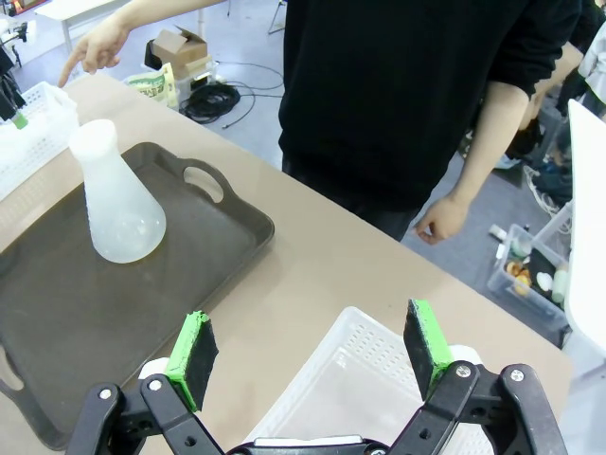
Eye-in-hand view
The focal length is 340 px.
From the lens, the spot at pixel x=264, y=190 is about 20 in away.
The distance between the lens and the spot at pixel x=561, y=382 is 14 in.
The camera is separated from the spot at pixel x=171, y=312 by 15 in.
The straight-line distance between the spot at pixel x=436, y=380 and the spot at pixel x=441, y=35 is 16 in.
